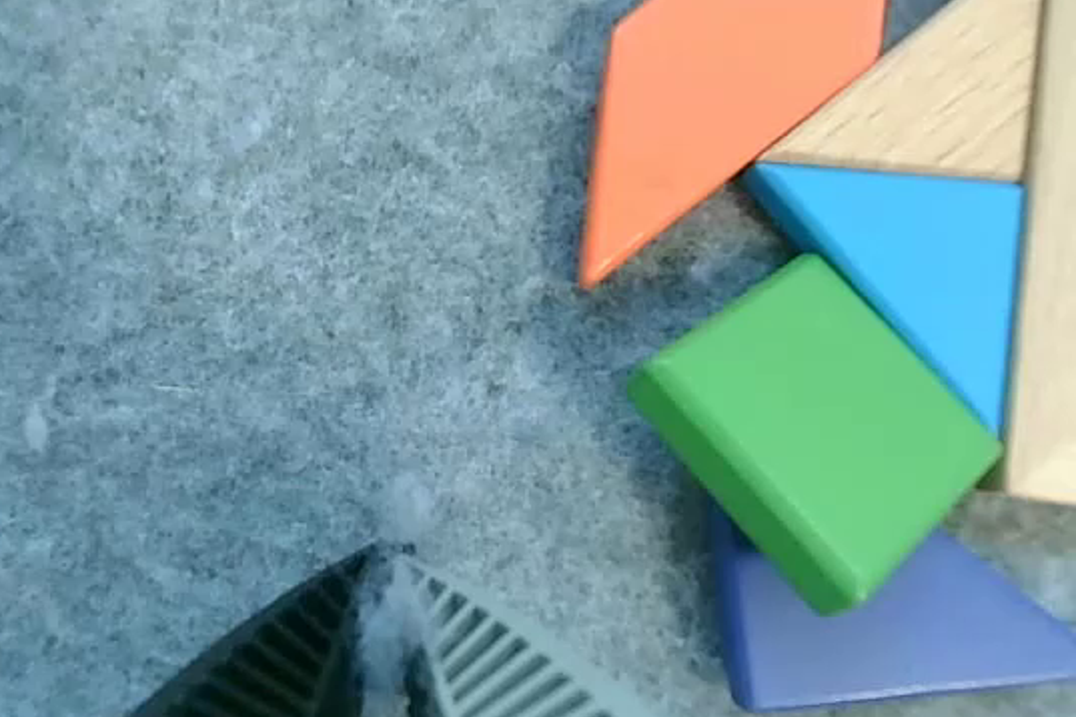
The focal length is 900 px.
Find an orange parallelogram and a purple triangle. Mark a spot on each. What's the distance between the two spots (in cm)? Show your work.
Orange parallelogram: at (736, 85), depth ≈ 12.1 cm
Purple triangle: at (886, 635), depth ≈ 11.5 cm
Offset across the image ≈ 7.4 cm
Depth offset = 12.1 - 11.5 = 0.6 cm
Distance = sqrt(offset across the image^2 + depth offset^2) = sqrt(7.4^2 + 0.6^2) = 7.4 cm
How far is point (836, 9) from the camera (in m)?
0.121
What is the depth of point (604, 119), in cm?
12.2
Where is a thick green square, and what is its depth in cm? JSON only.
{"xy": [816, 427], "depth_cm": 11.1}
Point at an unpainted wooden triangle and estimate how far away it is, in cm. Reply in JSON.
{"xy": [936, 91], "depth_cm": 12.2}
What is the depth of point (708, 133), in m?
0.121
